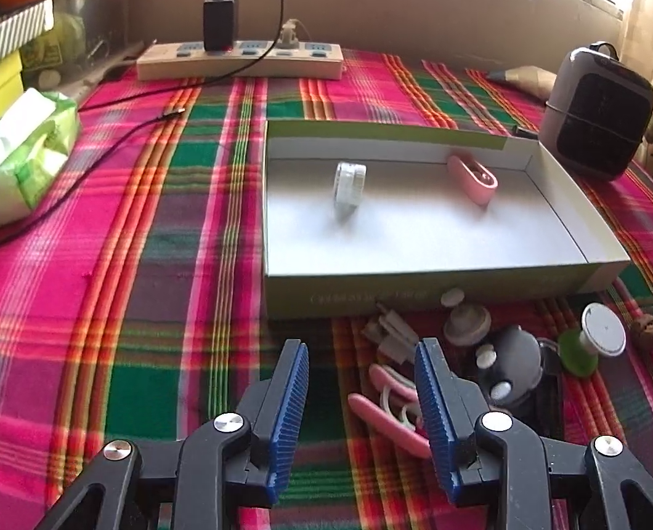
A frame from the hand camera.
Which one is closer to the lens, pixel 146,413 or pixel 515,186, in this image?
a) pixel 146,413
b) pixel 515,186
a
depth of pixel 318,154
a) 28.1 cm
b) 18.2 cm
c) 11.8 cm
a
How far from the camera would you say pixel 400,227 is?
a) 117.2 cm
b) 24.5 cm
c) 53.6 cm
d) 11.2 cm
b
